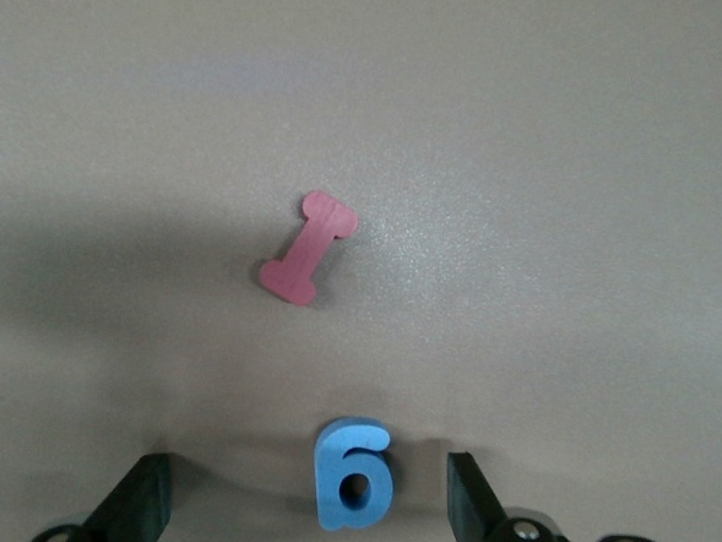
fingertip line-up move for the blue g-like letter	right by 1.4cm; up by 1.5cm
